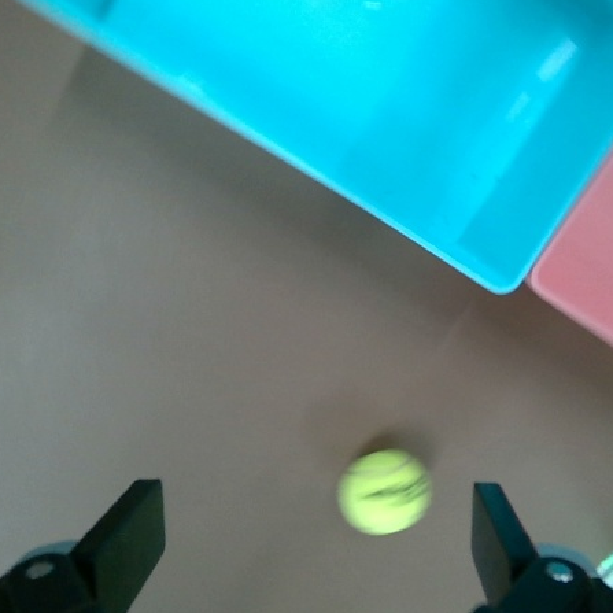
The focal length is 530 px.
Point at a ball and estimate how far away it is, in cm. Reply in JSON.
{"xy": [386, 493], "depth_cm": 44.3}
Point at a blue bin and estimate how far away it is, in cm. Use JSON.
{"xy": [369, 95], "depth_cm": 39.1}
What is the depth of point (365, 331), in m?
0.44
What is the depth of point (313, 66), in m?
0.38
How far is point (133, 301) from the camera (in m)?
0.41
